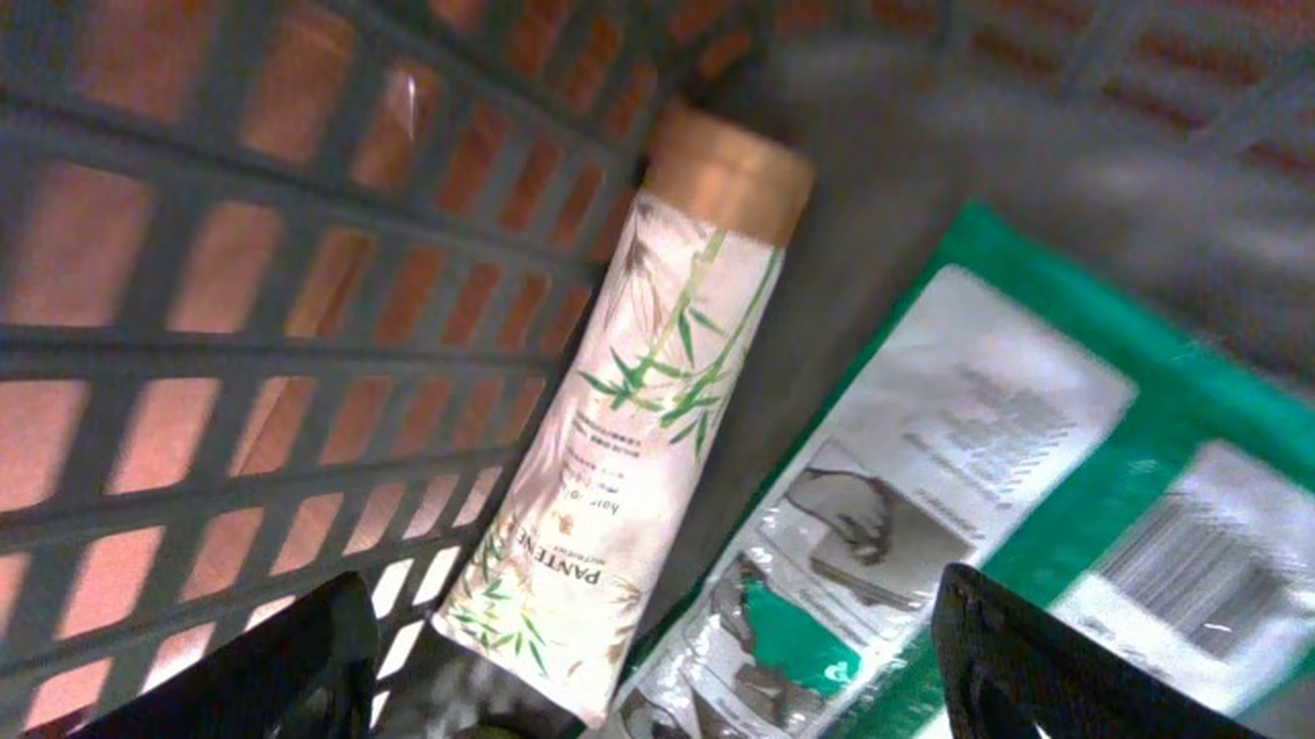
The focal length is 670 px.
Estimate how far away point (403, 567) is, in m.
0.223
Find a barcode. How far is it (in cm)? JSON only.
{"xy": [1180, 565], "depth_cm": 17.3}
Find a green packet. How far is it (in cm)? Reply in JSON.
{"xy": [1042, 444], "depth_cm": 18.3}
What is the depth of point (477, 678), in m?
0.270
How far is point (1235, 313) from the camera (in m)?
0.172
